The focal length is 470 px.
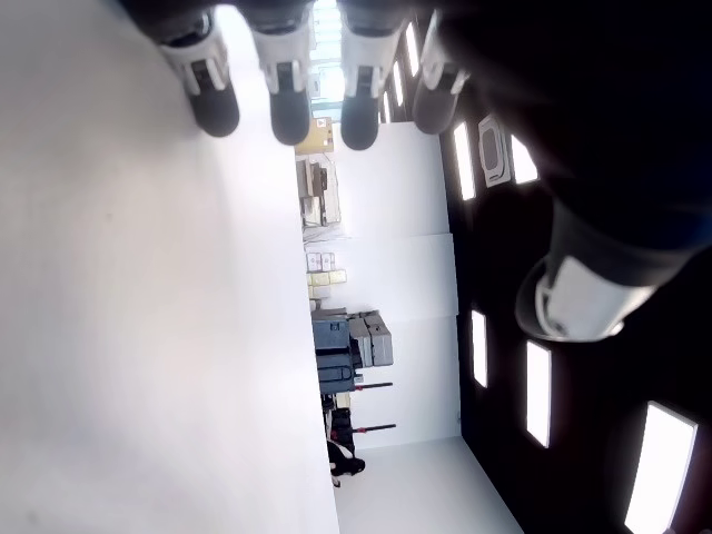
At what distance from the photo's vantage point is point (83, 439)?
0.218 ft

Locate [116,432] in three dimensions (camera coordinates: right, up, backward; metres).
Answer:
(-0.048, -0.031, -0.079)

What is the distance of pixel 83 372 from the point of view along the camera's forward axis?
7.0cm

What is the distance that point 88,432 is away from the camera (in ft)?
0.225

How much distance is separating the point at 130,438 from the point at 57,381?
30mm

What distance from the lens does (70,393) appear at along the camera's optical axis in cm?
6.5

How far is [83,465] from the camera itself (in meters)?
0.064

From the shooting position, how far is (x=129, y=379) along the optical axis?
8.9cm

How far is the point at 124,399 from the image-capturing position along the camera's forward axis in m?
0.085

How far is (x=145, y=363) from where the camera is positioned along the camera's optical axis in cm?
9.8

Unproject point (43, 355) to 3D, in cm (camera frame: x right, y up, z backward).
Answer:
(-4.8, -1.2, -5.8)

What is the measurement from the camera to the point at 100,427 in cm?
7.3

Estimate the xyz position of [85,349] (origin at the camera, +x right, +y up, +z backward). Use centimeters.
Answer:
(-4.9, -1.3, -7.2)
